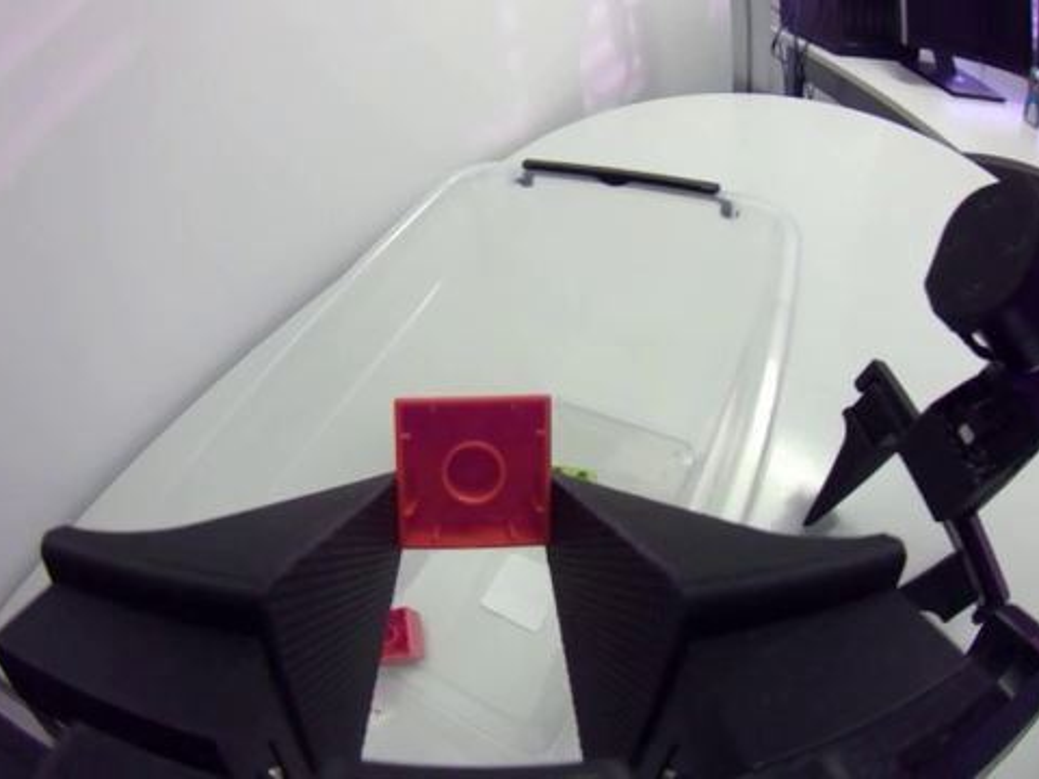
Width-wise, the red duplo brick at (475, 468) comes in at 3.2 cm.
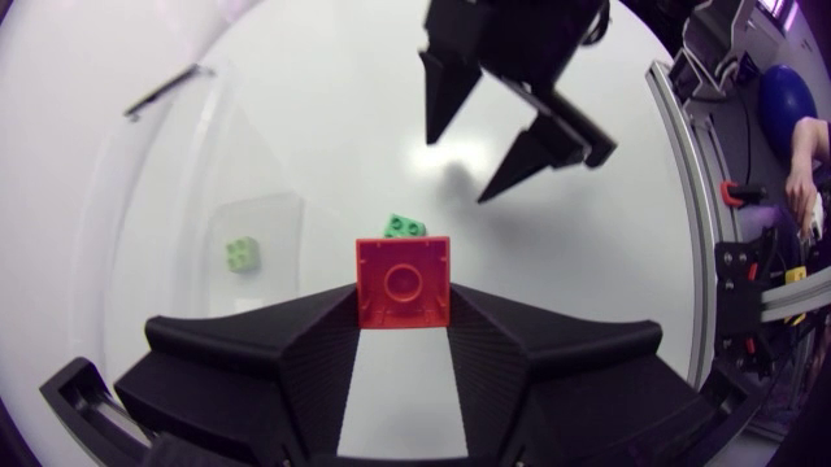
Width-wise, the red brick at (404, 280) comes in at 3.3 cm.
